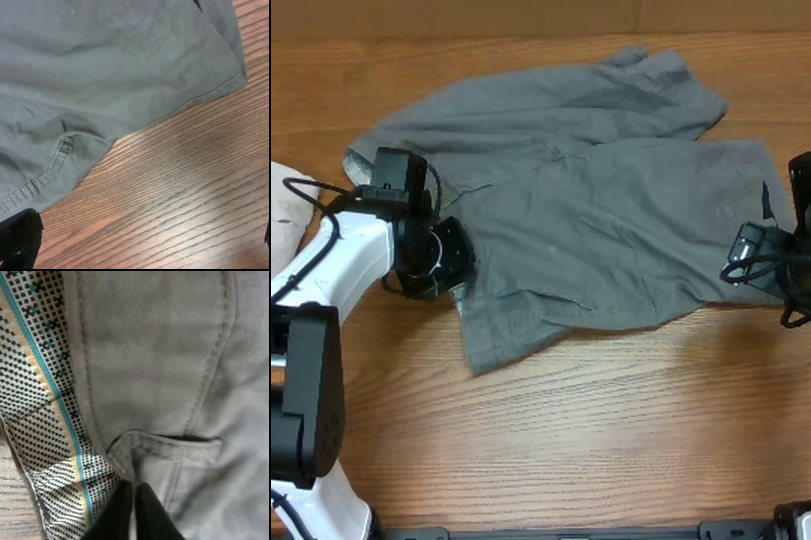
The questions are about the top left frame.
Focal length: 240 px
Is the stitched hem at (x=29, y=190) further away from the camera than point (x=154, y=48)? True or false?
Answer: True.
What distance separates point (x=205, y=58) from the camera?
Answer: 219 millimetres.
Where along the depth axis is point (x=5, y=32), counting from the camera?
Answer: 248 millimetres.
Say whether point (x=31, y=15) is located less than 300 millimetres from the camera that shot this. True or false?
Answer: True.
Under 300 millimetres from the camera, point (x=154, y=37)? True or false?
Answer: True.
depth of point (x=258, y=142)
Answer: 227 millimetres.
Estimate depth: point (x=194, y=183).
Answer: 247 millimetres.
